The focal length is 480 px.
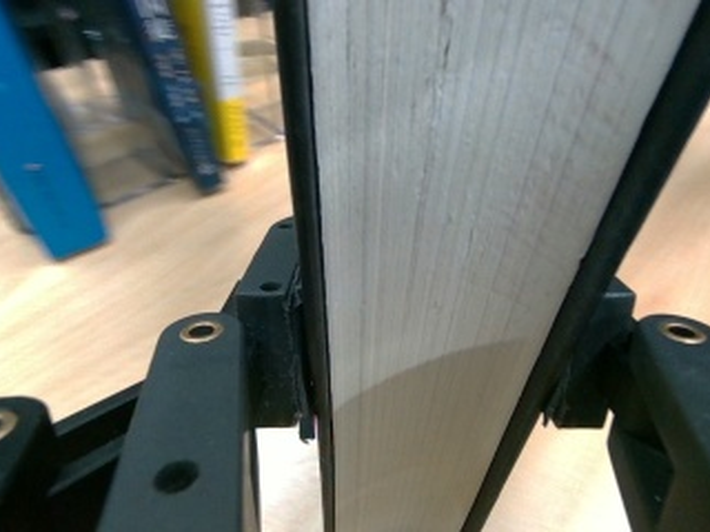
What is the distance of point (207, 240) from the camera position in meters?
0.25

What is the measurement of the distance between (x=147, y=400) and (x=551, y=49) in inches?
2.42

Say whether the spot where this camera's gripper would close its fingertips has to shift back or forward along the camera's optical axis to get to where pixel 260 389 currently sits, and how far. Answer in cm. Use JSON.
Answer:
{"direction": "back", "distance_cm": 2.3}

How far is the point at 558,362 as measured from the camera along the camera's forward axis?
72 millimetres

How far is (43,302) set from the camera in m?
0.22

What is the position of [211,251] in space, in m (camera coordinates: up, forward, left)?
(0.007, 0.246, 0.072)

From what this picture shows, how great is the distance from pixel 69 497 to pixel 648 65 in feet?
0.28

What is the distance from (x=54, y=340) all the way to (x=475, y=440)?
18.9 cm

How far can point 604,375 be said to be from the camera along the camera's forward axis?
0.08m

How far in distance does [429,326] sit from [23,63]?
202mm

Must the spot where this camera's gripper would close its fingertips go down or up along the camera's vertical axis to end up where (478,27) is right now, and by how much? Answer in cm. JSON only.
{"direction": "up", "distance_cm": 1.9}

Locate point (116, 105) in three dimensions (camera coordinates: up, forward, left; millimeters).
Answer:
(115, 350, 169)

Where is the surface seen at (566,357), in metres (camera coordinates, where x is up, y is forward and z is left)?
(-0.014, 0.072, -0.033)

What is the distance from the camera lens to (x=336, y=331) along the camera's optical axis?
7.0cm

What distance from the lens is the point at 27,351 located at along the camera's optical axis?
0.663 ft

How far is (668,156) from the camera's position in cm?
5.1

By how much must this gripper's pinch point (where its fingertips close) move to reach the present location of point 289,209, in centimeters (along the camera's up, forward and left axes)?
(2.7, 16.5, 4.6)

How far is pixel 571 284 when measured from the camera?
0.208ft

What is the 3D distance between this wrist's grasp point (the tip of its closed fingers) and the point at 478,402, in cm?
4.0

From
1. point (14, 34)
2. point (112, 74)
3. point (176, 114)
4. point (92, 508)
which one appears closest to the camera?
point (92, 508)

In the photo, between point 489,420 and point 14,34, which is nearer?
point 489,420

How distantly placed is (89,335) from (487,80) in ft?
0.68

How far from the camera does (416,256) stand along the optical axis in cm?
6.2

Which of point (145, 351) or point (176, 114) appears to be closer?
point (145, 351)

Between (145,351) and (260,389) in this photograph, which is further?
(145,351)

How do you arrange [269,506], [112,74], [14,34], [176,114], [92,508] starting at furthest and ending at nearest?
[112,74]
[176,114]
[14,34]
[269,506]
[92,508]

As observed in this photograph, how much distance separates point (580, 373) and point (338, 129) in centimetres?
5.8
